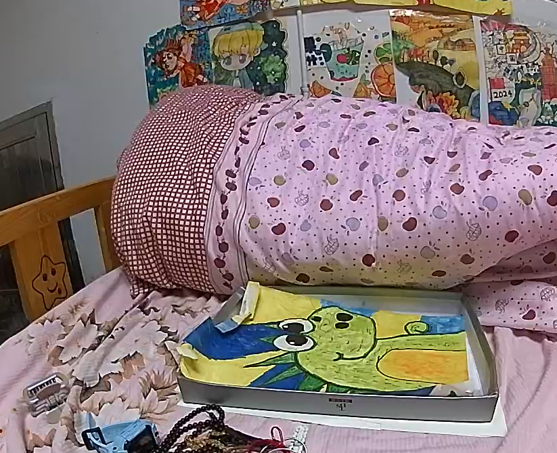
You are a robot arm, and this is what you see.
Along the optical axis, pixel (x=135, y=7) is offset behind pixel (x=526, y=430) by 40.0 in.
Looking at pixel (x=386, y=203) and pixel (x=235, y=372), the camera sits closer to pixel (x=235, y=372).
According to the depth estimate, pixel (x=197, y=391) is 16.7 in from the camera.
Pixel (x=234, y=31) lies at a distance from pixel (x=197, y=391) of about 46.9 in.
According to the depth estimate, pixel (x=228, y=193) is 25.6 in from the camera.
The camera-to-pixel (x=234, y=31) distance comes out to 50.1 in.
